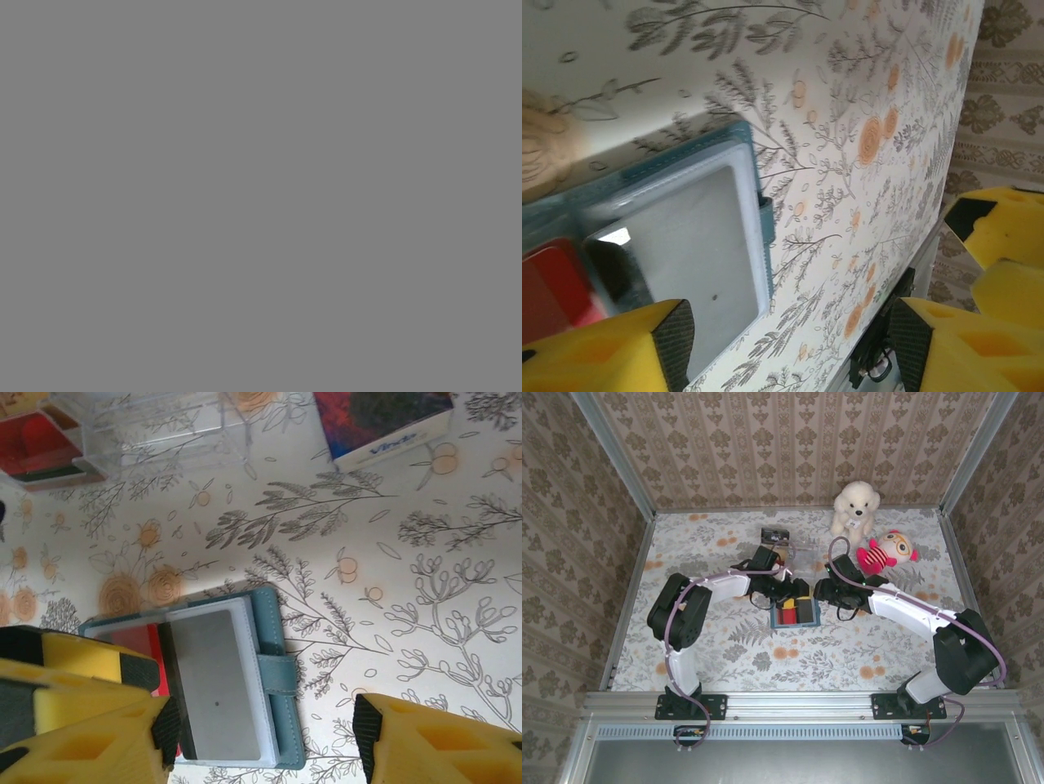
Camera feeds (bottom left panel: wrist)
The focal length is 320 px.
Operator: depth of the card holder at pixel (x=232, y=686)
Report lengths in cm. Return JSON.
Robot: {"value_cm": 18.2}
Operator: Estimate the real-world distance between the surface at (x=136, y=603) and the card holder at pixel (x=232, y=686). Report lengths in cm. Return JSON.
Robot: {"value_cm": 9.4}
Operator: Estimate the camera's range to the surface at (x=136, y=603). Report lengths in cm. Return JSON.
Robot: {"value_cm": 22.3}
